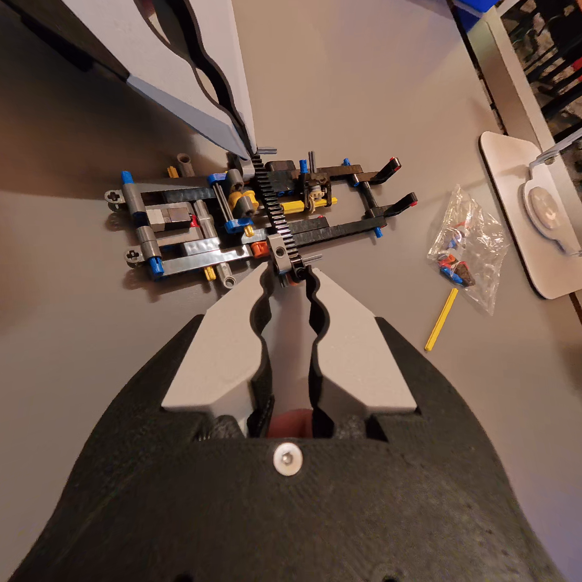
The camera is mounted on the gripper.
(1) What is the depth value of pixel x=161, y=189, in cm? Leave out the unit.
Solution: 13.3
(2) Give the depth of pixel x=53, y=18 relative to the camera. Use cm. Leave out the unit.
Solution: 8.4
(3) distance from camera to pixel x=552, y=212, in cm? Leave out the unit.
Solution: 32.2
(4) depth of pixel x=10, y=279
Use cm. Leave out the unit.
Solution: 10.8
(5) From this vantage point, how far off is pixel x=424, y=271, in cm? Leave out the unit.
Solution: 21.8
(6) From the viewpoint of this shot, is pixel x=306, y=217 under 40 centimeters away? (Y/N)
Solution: Y
